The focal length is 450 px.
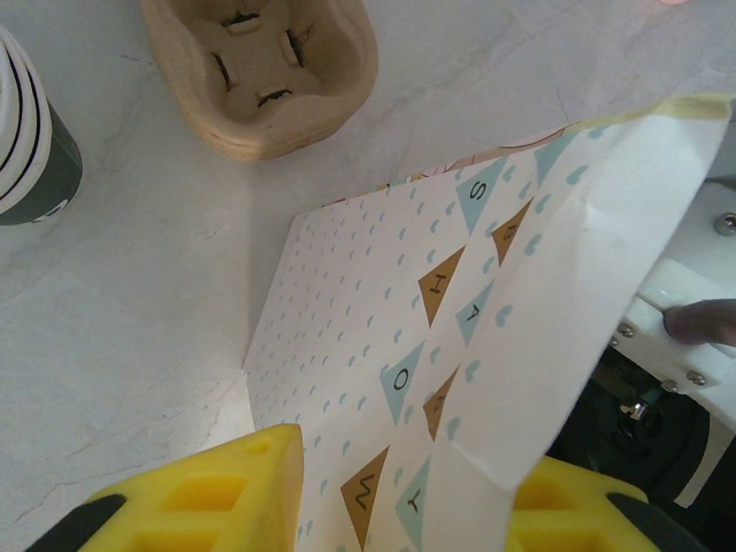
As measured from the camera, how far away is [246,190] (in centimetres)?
29.5

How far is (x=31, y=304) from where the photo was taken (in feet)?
0.85

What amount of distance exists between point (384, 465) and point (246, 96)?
0.23 meters

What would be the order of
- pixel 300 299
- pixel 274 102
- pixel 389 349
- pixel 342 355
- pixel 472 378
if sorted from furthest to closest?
pixel 274 102 > pixel 300 299 > pixel 342 355 > pixel 389 349 > pixel 472 378

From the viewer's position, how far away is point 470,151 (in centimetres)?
34.7

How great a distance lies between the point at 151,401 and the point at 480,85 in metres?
0.33

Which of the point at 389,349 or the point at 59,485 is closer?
the point at 389,349

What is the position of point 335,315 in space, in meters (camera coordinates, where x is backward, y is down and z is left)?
(-0.166, 0.014, 0.010)

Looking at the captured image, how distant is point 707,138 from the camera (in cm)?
5.7

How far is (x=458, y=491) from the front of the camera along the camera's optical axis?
6.1 cm

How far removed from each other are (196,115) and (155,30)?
0.04m

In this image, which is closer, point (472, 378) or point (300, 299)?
point (472, 378)

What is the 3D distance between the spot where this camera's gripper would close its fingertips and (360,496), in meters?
0.01

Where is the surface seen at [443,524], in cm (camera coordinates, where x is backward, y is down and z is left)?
(-6.2, 3.4, -1.1)

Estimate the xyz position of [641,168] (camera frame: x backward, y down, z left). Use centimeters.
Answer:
(-6.0, -1.5, -3.8)

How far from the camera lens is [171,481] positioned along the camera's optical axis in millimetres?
67

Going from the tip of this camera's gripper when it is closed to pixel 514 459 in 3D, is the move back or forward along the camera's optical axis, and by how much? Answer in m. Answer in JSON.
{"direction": "back", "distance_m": 0.036}

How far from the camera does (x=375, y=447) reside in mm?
96

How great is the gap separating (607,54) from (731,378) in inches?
15.17

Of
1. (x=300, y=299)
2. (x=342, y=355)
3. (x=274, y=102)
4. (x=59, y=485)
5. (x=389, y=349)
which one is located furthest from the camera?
(x=59, y=485)

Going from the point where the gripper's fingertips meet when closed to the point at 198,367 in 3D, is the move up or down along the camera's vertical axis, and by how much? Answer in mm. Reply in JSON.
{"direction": "down", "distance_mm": 23}

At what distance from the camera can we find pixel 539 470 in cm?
6.9

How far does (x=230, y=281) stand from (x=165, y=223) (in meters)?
0.05

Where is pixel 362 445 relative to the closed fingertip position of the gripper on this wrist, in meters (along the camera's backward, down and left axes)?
(-0.010, 0.003, 0.001)

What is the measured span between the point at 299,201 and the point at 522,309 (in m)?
0.26

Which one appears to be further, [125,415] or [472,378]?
[125,415]

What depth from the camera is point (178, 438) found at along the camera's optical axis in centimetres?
28.7
